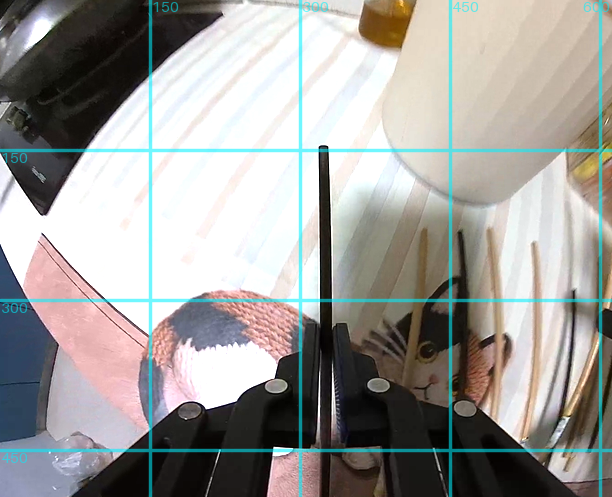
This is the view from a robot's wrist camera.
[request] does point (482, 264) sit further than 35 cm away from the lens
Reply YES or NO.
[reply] NO
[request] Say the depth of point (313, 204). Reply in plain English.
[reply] The camera is separated from point (313, 204) by 27.4 cm.
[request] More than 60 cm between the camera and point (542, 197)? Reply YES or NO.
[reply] NO
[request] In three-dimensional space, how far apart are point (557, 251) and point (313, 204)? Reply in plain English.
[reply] The segment joining point (557, 251) and point (313, 204) has a length of 32.8 cm.
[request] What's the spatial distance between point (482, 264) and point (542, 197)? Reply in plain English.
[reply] The vector from point (482, 264) to point (542, 197) has a length of 16.5 cm.
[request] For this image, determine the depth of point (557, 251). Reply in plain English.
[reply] The camera's distance to point (557, 251) comes out to 24.9 cm.
